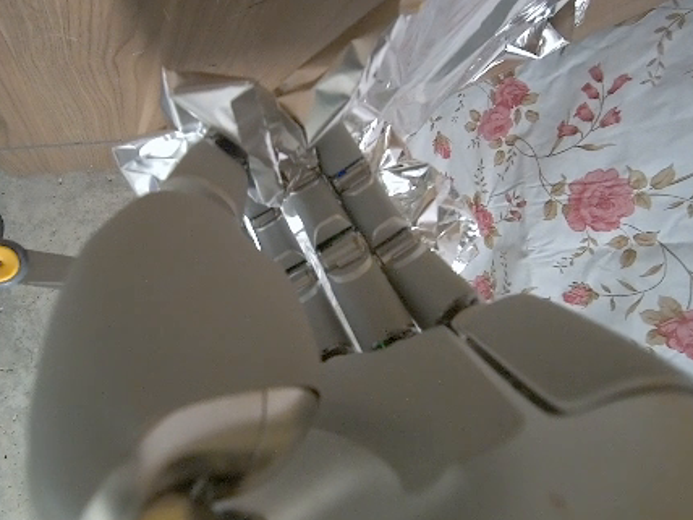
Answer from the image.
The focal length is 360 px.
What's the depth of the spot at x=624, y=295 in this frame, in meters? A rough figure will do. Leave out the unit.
0.57

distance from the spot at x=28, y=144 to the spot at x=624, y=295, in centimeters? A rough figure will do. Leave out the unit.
85

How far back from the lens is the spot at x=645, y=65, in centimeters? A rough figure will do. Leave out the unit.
50

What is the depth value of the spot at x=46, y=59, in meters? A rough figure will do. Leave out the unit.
0.25

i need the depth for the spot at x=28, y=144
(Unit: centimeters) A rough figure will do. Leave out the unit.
43

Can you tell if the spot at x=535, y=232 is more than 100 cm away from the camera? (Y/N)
N

